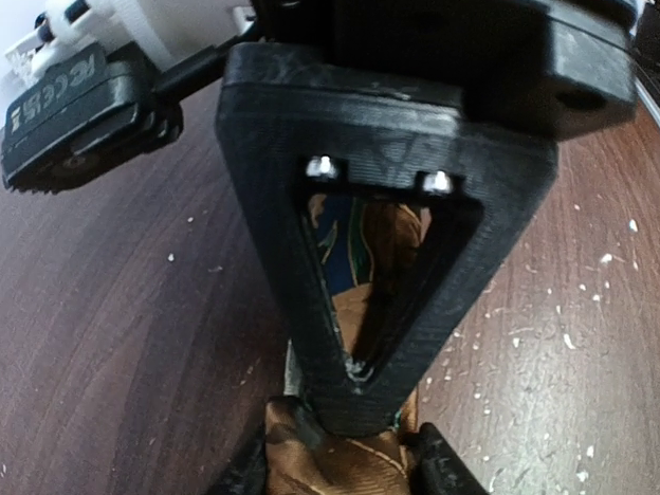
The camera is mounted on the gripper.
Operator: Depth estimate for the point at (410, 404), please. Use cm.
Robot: Close to 9.7 cm.
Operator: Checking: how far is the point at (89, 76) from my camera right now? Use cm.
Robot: 6.4 cm or so.
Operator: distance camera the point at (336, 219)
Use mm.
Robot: 121 mm from the camera.
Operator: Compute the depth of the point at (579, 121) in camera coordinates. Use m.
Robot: About 0.045 m from the camera.
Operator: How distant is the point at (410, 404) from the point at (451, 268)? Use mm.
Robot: Just about 53 mm.
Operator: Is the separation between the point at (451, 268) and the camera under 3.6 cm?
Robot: no
